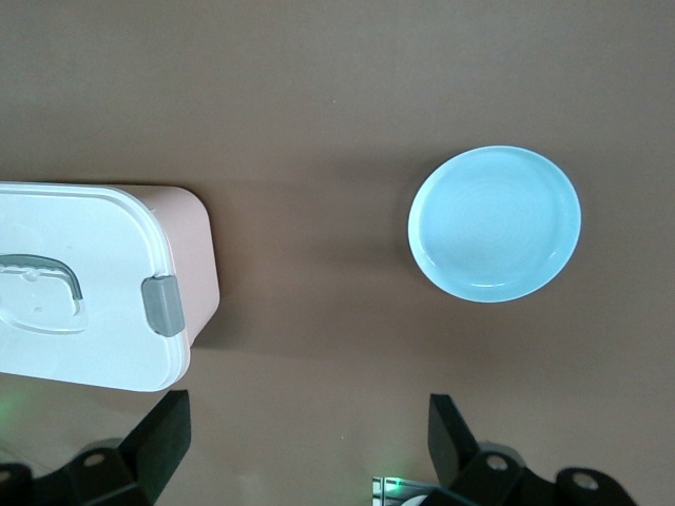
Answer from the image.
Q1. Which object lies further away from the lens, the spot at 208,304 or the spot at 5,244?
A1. The spot at 208,304, I'd say.

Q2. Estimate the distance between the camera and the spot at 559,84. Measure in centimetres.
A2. 41.0cm, roughly.

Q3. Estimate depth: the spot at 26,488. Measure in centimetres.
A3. Depth: 10.0cm.

